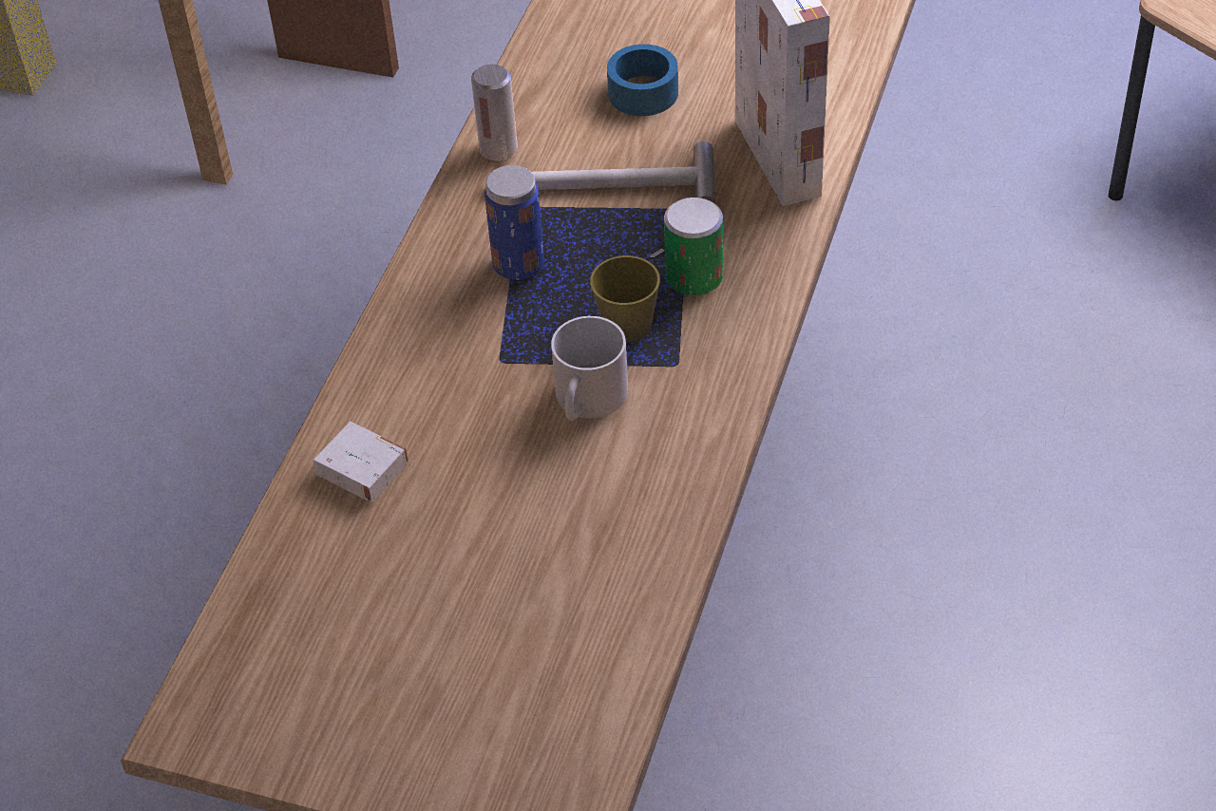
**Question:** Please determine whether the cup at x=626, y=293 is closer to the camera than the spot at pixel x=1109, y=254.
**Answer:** yes

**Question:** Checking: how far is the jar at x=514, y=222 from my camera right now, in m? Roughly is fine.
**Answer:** The depth of the jar at x=514, y=222 is 2.7 m.

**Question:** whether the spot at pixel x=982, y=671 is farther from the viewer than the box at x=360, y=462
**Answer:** yes

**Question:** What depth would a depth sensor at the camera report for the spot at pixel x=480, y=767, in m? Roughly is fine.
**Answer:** The depth at the spot at pixel x=480, y=767 is 2.2 m.

